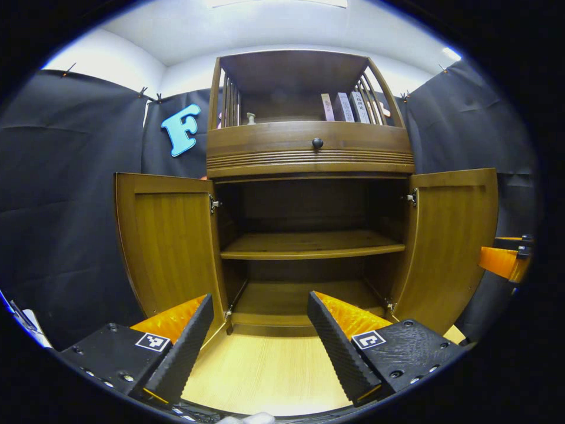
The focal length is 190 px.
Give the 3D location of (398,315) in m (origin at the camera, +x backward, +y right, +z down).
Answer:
(-0.410, 0.367, 0.350)

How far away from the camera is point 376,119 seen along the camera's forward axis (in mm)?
564

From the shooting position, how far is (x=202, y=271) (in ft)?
1.297

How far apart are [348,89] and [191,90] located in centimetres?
95.2

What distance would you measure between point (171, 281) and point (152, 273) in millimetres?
61

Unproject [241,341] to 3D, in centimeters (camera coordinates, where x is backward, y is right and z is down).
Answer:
(-48.8, -12.5, 50.1)

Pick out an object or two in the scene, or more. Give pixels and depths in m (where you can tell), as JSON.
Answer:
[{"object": "dark round knob", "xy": [317, 142], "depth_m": 0.407}, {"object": "brown wooden double-door shoe cabinet", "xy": [309, 176], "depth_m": 0.434}, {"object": "pale wooden floor", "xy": [265, 371]}]

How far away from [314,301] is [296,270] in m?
0.738

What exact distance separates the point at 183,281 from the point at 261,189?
0.547m

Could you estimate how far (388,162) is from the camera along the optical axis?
41.5 centimetres

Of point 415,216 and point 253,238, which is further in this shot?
point 253,238

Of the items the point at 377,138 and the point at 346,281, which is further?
the point at 346,281

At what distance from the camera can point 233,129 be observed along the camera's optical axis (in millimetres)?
432

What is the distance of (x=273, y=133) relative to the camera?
0.429 metres

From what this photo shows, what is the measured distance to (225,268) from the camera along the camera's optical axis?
21.17 inches

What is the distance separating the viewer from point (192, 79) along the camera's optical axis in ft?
2.885

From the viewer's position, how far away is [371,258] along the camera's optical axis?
716mm

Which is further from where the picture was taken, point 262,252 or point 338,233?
point 338,233
